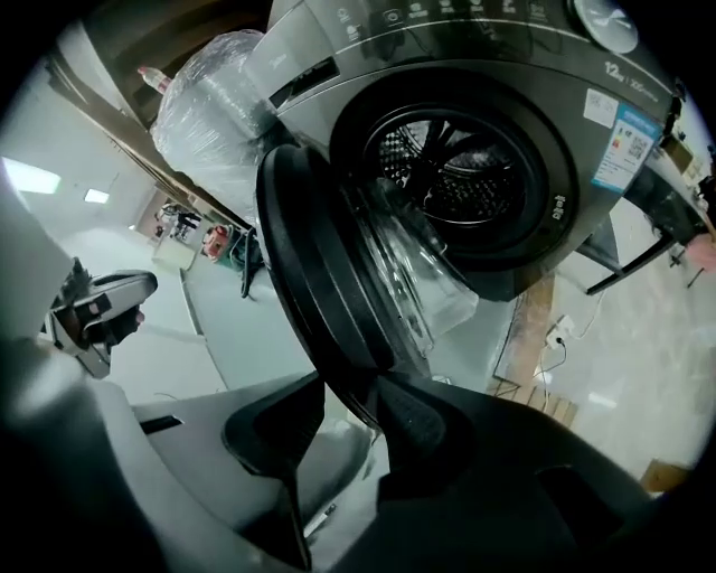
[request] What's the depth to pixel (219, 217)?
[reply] 127.4 cm.
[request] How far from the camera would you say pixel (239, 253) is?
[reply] 106.8 cm.
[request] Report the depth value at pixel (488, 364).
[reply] 53.7 cm.
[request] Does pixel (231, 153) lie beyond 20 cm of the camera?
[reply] Yes.
